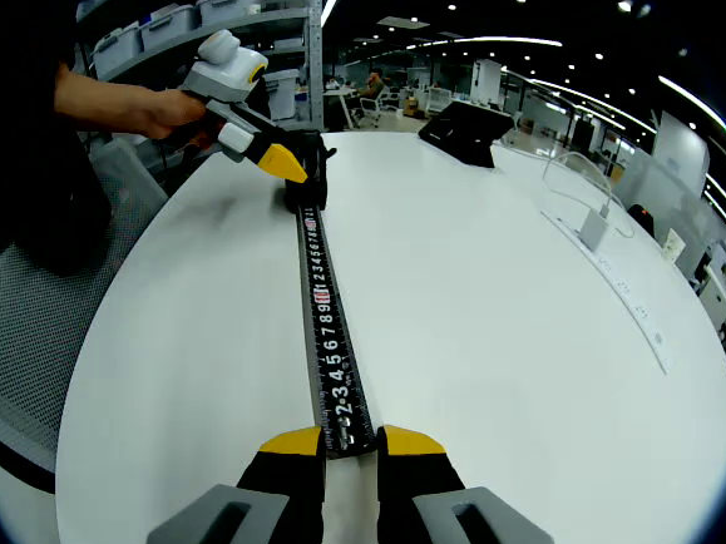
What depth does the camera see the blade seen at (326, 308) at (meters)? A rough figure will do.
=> About 0.17 meters.
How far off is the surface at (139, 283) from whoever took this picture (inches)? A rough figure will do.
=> About 8 inches.
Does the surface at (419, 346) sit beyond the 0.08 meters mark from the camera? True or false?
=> True.
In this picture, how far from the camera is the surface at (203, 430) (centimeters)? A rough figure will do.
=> About 11 centimeters.
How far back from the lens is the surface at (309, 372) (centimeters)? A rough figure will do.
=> About 14 centimeters.
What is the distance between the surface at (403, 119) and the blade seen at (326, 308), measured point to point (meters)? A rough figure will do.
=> About 5.05 meters.
